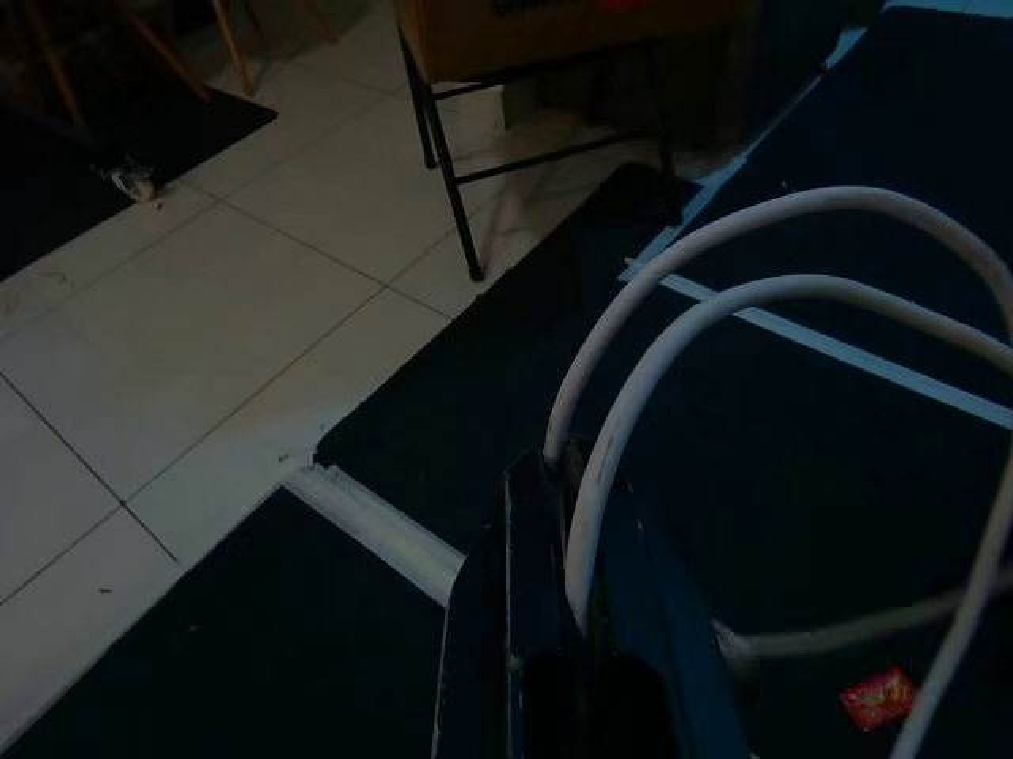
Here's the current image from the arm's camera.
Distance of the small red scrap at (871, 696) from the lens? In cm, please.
About 63.5 cm
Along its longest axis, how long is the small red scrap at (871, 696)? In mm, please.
About 68 mm
